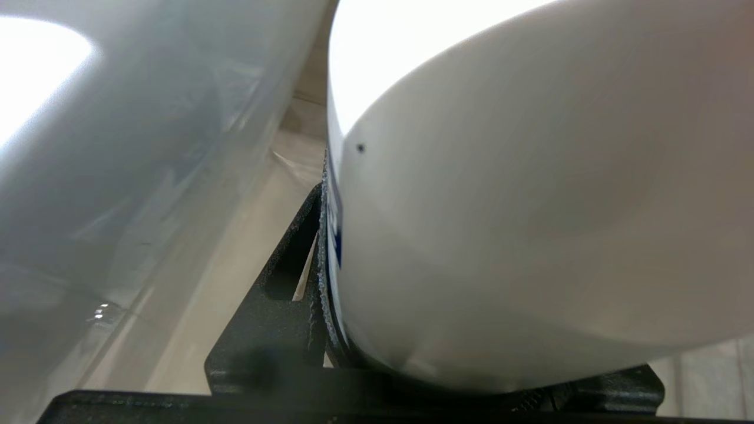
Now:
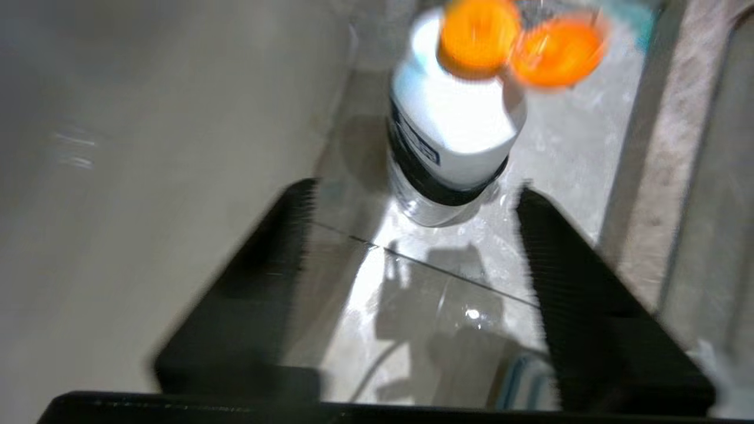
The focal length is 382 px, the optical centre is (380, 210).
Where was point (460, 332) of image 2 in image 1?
out of view
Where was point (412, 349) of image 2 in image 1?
out of view
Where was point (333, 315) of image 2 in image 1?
out of view
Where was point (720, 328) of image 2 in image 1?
out of view
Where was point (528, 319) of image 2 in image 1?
out of view
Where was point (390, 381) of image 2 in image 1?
out of view
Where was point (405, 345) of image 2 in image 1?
out of view
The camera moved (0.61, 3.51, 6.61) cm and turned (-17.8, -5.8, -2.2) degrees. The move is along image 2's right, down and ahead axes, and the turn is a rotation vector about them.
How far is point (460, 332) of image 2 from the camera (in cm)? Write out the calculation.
In image 1: out of view, so can't triangulate
Depth ≈ 37.8 cm
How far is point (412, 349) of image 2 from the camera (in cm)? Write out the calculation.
In image 1: out of view, so can't triangulate
Depth ≈ 37.7 cm
